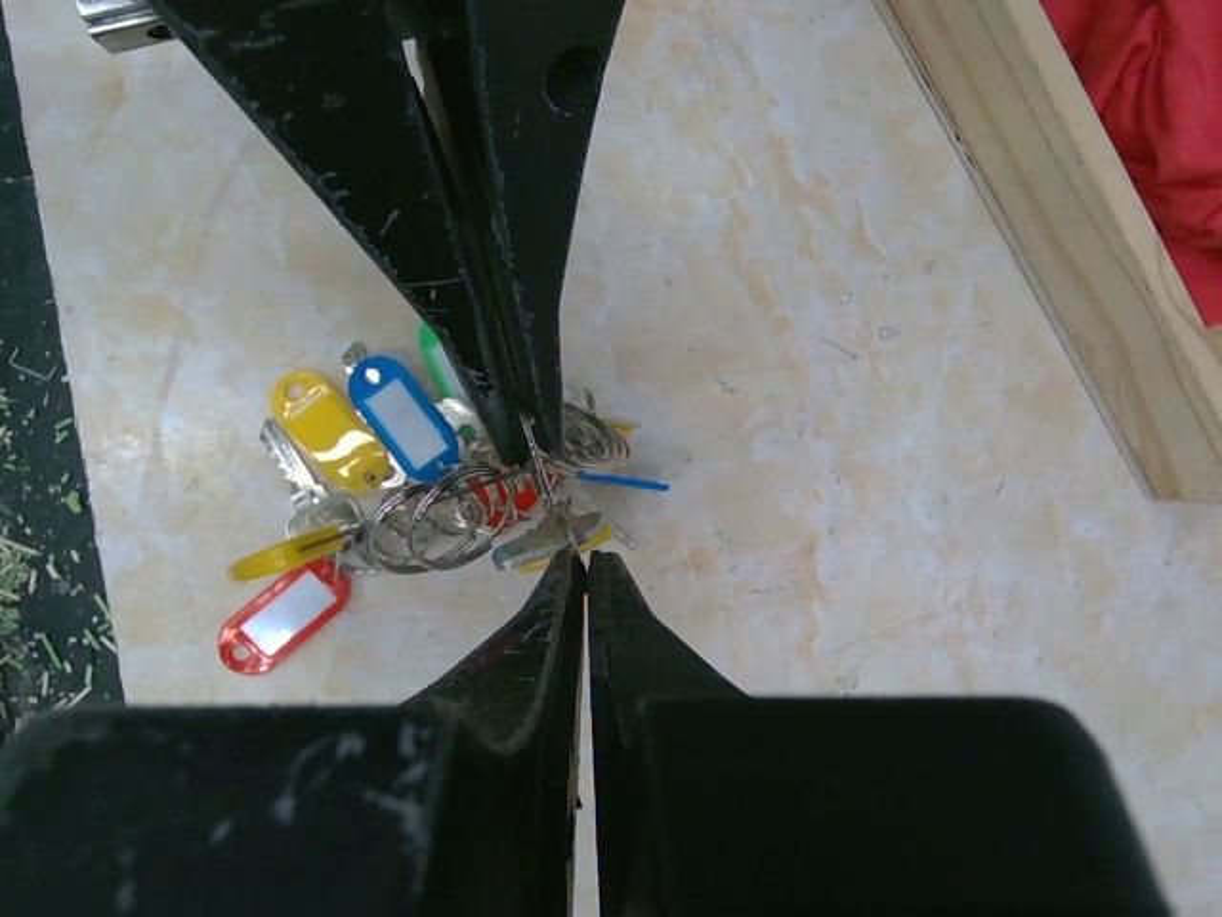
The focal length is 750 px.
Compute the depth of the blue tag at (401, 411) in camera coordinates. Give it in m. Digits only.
0.264
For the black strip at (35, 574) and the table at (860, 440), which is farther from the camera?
table
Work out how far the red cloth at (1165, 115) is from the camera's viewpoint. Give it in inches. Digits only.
11.6
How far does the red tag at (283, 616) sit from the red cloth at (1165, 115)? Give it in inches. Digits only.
15.2
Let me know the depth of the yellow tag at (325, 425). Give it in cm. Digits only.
26.0
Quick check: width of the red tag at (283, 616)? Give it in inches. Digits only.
0.9
